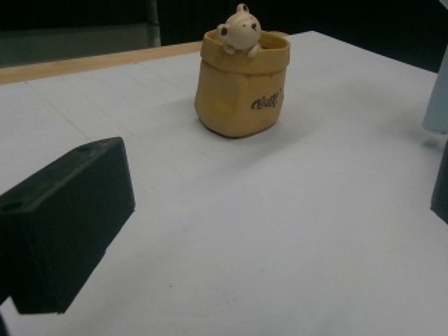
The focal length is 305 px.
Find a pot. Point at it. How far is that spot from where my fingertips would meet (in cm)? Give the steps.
Where the fingertips would meet: pixel (281, 155), depth: about 10.8 cm
Pot: pixel (241, 84), depth: about 24.6 cm
Ahead = object depth - fingertip depth = 24.6 - 10.8 = 13.8 cm
Right of the fingertips: about -2.6 cm
Down from the fingertips: about -6.3 cm
Distance = sqrt(ahead^2 + right^2 + down^2) = sqrt(13.8^2 + (-2.6)^2 + (-6.3)^2) = 15.4 cm
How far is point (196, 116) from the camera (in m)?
0.299
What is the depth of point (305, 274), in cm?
17.2
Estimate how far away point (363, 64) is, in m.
0.511
